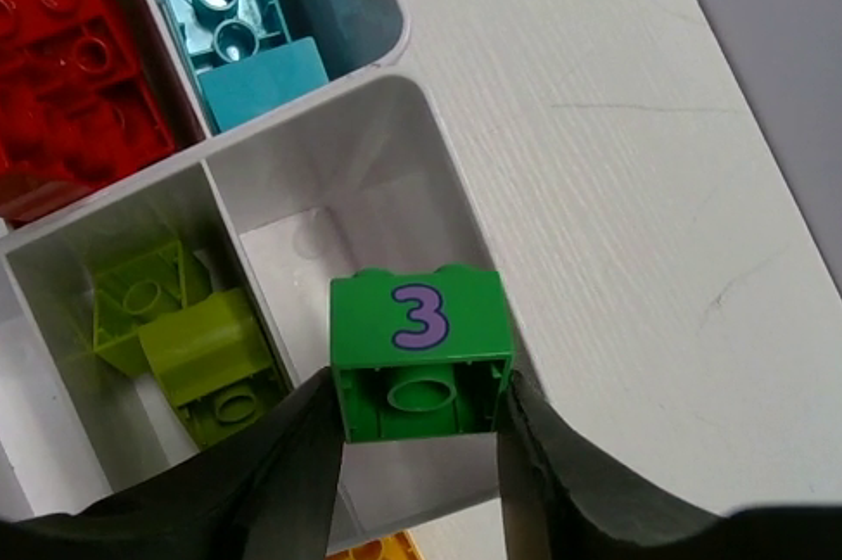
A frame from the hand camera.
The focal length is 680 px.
For the green brick near (419, 341) to end up at the dark green lego near (208, 351), does it shift right or left? left
In the robot's view, is the green brick near (419, 341) wider than 7.3 cm? Nope.
